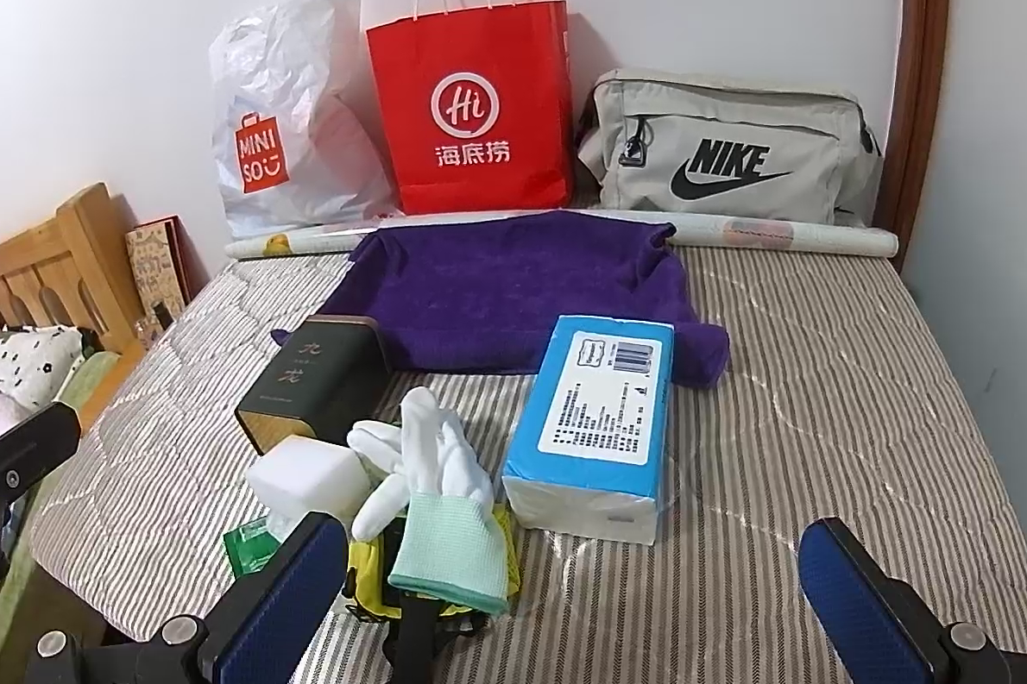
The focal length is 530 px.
Please work out how wide the blue tissue pack is. (Unit: millimeters) Roughly is fine. 89 mm
Say which is nearer to the lens: the purple cloth at (456,295) or the blue tissue pack. The blue tissue pack
need distance the red paper bag at (475,96) to the blue tissue pack at (585,458)
(Unit: millimeters) Roughly is fine. 478 mm
